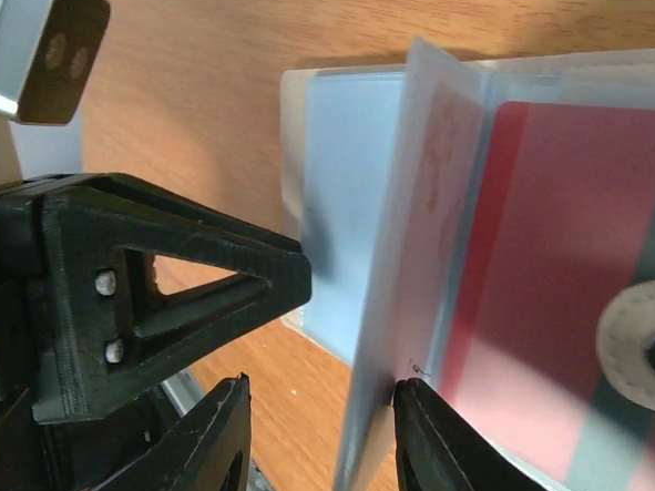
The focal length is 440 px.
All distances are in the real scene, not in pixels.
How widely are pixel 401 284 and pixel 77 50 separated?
0.12 metres

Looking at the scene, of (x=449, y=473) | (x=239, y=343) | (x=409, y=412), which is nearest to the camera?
(x=449, y=473)

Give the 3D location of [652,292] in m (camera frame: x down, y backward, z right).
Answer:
(0.009, -0.087, 0.064)

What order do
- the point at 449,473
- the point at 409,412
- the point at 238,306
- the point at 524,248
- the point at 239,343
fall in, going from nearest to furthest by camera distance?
the point at 449,473 → the point at 409,412 → the point at 524,248 → the point at 238,306 → the point at 239,343

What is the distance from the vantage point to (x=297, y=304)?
0.481 feet

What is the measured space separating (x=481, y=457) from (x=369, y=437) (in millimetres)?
41

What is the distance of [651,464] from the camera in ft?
0.30

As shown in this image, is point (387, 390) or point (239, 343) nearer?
point (387, 390)

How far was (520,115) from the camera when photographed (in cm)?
10.3

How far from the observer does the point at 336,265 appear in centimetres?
15.2

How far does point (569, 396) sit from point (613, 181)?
0.05 meters

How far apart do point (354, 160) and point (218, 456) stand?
0.09 meters

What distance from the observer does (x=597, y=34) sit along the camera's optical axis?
93mm

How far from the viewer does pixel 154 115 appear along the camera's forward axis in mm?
284

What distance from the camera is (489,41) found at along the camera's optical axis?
111 mm

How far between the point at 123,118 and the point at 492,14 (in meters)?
0.30

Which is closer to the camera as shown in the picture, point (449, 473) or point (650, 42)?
point (449, 473)

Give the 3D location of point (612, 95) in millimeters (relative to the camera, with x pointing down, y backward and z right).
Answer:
(-31, -92, 60)

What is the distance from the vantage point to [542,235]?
0.332ft

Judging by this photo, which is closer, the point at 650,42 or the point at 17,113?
the point at 650,42

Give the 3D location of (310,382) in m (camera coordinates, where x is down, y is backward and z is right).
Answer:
(0.059, -0.187, -0.007)

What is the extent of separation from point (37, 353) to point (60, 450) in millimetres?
211

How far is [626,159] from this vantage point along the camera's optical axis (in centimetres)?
8.8
